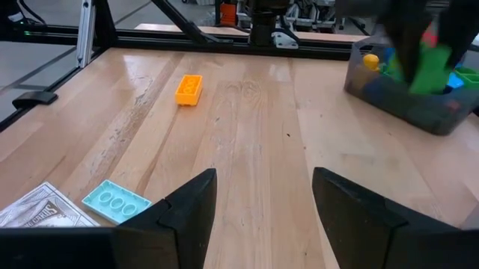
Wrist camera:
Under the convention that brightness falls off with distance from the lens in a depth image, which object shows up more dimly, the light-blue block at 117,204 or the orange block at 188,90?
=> the orange block
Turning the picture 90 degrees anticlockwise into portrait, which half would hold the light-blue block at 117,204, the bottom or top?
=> bottom
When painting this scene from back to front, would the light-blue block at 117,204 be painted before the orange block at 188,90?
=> no
